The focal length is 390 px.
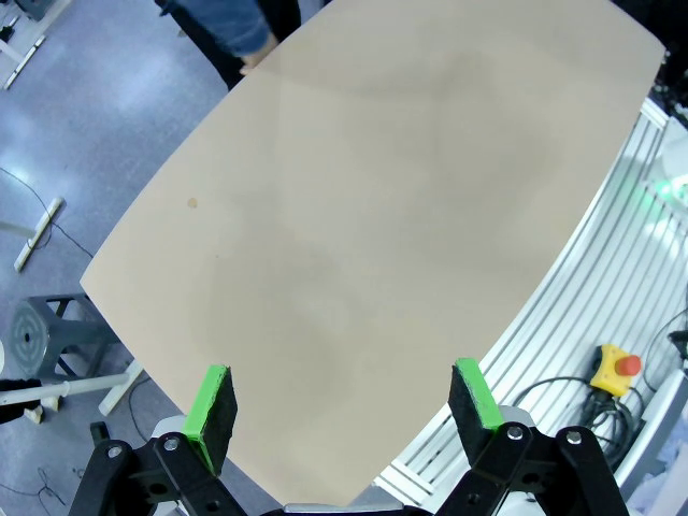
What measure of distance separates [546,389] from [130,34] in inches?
102.94

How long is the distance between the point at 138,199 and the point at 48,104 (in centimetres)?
214.5

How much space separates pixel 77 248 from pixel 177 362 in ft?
4.971

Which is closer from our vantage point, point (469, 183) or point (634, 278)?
point (469, 183)

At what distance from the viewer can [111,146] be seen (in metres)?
1.691

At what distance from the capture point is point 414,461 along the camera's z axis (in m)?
0.634

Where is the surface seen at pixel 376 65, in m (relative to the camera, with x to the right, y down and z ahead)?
(0.057, -0.343, 0.608)

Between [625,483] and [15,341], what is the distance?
1.965 m

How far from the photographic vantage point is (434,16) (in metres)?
0.615

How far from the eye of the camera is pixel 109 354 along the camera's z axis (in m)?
1.527

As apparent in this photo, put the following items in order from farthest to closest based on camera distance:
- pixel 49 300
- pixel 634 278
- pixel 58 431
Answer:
pixel 58 431
pixel 49 300
pixel 634 278

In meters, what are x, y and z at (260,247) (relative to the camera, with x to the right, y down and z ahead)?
(-0.124, -0.026, 0.579)

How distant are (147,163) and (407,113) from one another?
1.488 meters

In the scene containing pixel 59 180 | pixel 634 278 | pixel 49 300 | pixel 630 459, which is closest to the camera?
pixel 630 459

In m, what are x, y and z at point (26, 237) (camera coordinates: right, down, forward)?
(-1.680, -0.148, 1.577)

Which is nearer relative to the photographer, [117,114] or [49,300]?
[49,300]

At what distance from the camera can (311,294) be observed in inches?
22.06

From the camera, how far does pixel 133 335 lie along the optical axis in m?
0.581

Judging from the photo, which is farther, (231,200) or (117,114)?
(117,114)

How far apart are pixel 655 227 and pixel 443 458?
65.1 cm

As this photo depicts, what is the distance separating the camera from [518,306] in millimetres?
525

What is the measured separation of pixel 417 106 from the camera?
0.588 meters

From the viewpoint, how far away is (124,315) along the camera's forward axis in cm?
58.8
